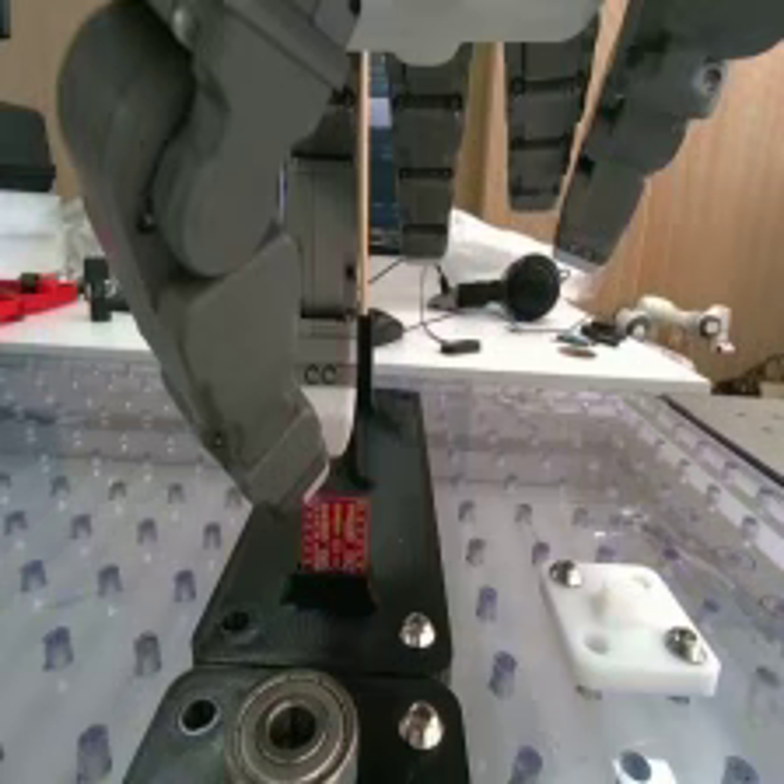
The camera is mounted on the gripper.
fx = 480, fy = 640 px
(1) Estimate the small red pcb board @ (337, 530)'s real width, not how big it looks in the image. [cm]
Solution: To grasp the small red pcb board @ (337, 530), the gripper must open about 2.0 cm.
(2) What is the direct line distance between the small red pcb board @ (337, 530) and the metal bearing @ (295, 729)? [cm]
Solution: The vector from the small red pcb board @ (337, 530) to the metal bearing @ (295, 729) has a length of 5.4 cm.
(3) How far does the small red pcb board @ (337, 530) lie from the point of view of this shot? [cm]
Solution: The depth of the small red pcb board @ (337, 530) is 14.3 cm.
